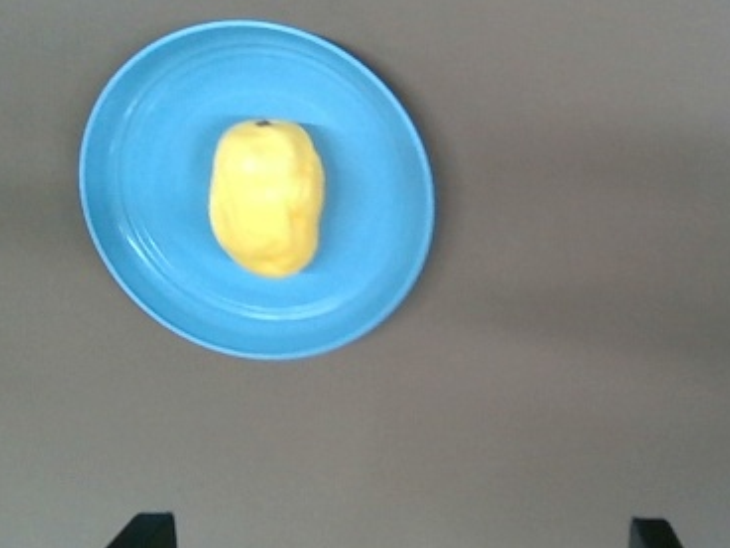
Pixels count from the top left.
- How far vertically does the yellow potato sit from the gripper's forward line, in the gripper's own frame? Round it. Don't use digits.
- up by eight centimetres
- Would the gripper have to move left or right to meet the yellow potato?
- left
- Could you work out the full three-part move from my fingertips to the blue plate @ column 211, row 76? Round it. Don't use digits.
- left by twelve centimetres, up by thirteen centimetres, forward by twenty-eight centimetres
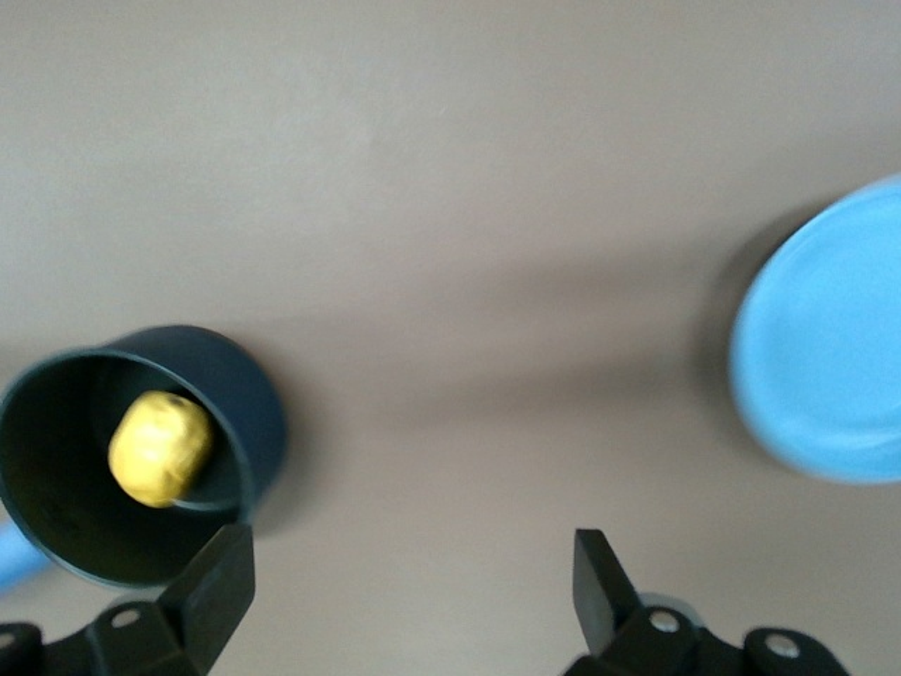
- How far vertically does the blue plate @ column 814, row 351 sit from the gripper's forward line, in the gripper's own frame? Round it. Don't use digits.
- up by three centimetres
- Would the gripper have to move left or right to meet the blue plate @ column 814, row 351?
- right
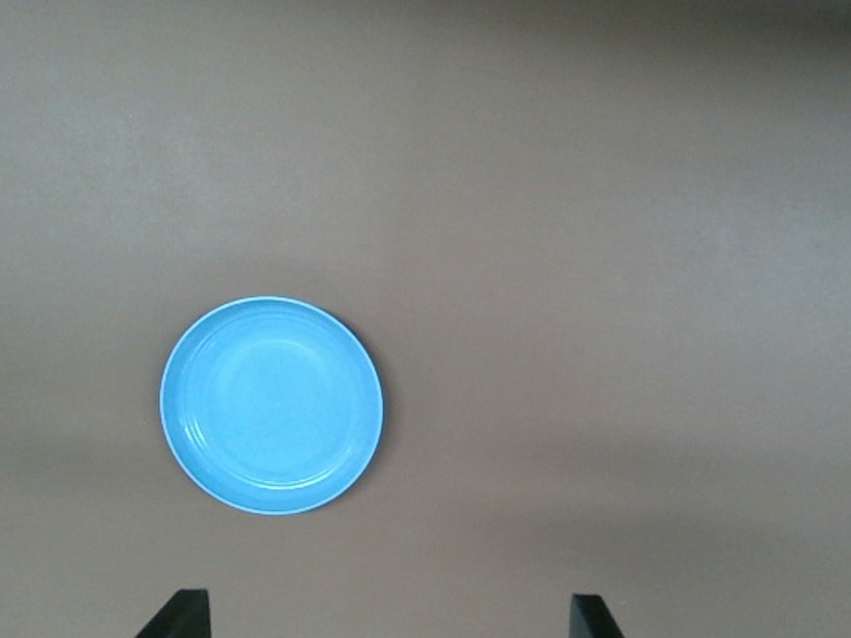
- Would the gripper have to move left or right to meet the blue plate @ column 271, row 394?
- left
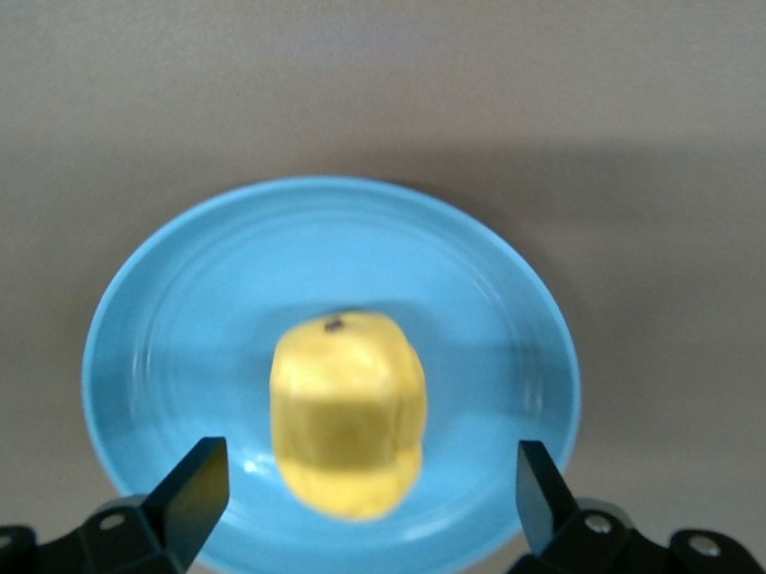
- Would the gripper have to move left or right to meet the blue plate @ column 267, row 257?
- left
